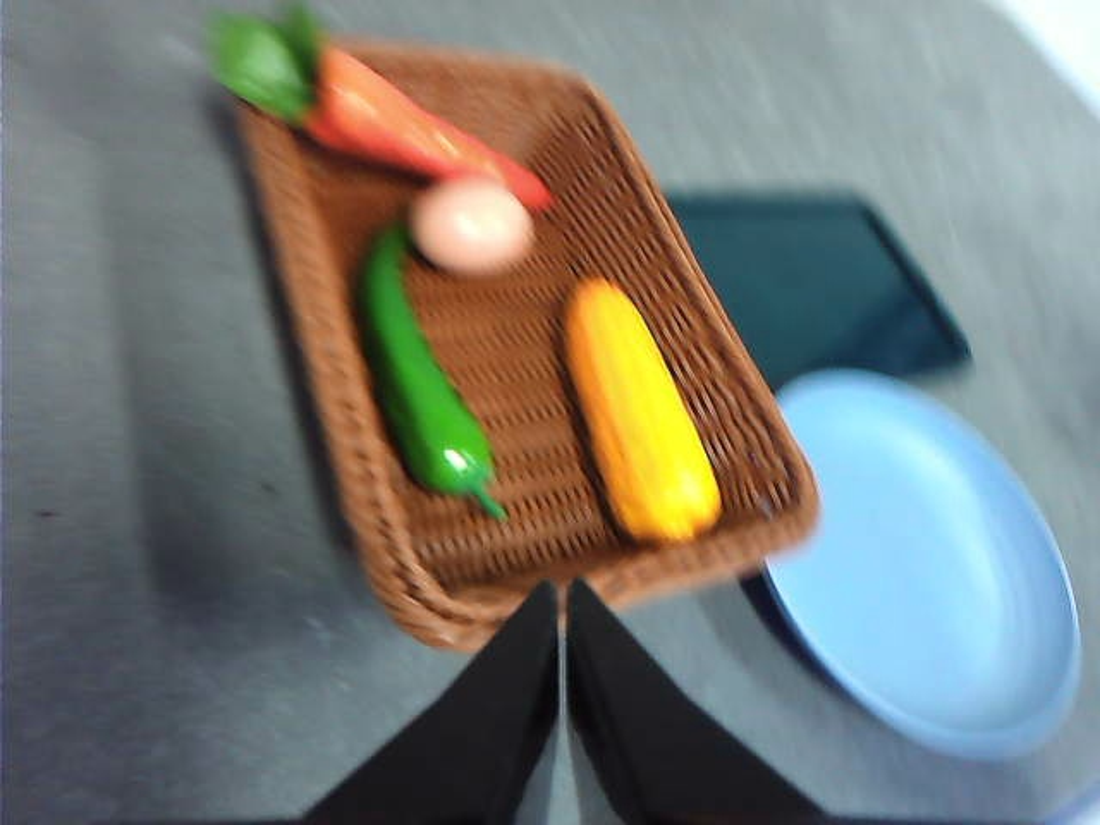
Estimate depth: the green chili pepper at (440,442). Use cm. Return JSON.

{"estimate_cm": 30.7}

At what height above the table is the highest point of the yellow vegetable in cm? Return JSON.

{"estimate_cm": 5.5}

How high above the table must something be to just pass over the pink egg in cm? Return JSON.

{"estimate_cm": 5.3}

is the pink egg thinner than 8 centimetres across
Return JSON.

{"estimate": true}

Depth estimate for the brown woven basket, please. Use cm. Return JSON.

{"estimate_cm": 31.5}

